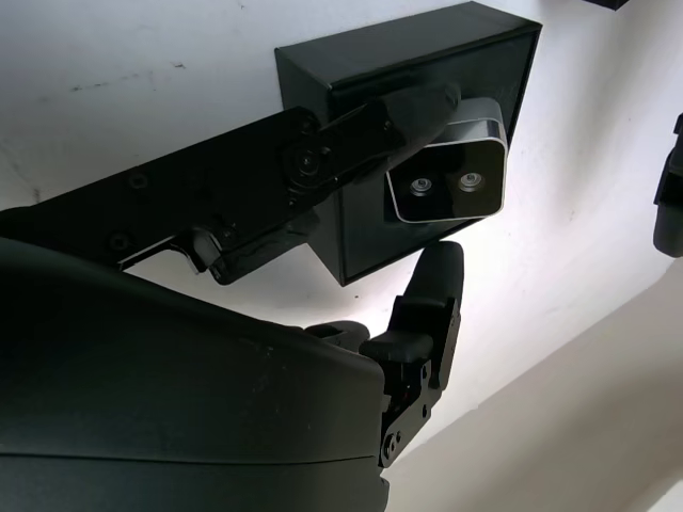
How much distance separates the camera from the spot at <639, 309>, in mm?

979 mm.

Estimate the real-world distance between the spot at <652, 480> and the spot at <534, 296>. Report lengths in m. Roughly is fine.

0.59 m.

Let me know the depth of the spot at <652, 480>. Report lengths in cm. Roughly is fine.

76 cm.

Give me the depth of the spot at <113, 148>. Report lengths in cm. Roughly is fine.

13 cm.

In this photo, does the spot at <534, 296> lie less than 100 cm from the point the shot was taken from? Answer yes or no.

Yes.

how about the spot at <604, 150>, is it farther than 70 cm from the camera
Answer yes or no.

No.

